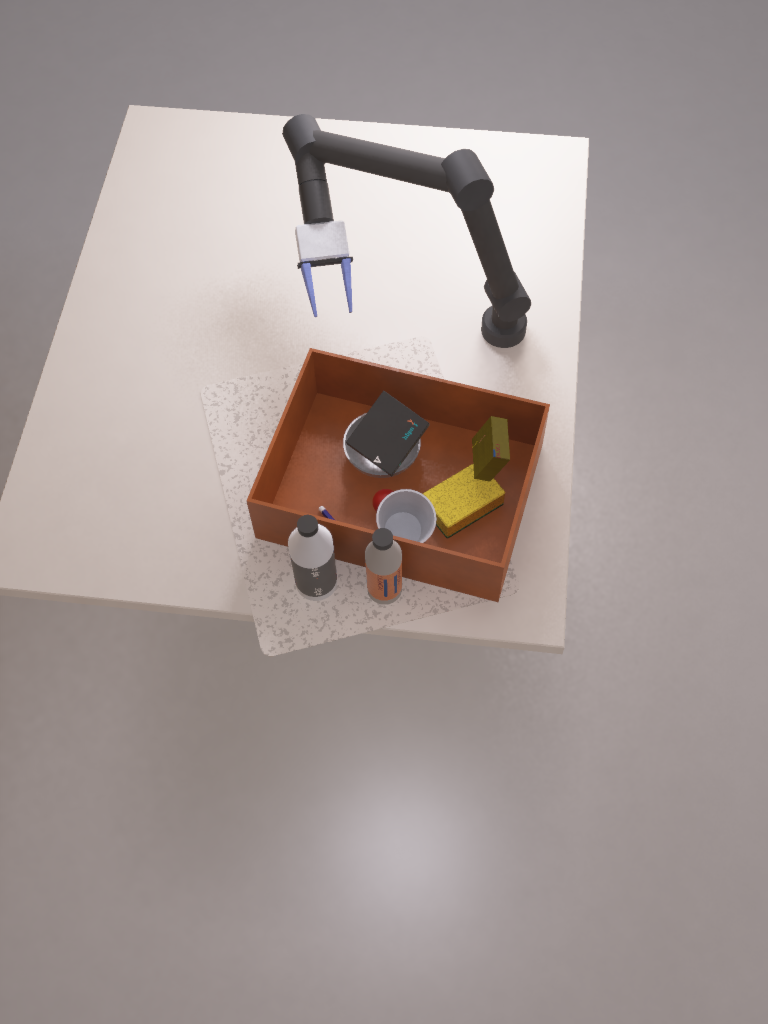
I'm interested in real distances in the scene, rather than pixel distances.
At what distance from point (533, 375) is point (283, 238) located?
0.549 metres

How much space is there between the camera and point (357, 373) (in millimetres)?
1899

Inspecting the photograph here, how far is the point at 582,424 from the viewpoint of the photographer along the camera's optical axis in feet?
9.502

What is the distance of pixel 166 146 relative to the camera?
7.506 ft

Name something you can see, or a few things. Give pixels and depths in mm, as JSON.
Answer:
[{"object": "bottle", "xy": [312, 559], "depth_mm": 1679}, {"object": "sponge", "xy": [463, 501], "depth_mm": 1830}]

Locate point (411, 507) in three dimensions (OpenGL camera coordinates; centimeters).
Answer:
(4.3, 0.7, -182.5)

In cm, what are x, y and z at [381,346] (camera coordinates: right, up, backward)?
(-0.4, 29.1, -203.6)

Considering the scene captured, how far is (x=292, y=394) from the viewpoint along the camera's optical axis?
6.045 ft

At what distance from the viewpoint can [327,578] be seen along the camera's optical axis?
1.746 metres

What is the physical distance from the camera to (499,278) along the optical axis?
187.9 cm

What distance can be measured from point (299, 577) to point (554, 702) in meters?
0.997

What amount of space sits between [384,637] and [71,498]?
0.941 metres

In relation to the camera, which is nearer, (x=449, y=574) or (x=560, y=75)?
(x=449, y=574)

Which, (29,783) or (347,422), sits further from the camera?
(29,783)

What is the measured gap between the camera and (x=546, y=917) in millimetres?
2320

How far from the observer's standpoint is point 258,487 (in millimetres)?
1773

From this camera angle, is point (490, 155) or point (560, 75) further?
point (560, 75)

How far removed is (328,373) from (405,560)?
1.205 ft
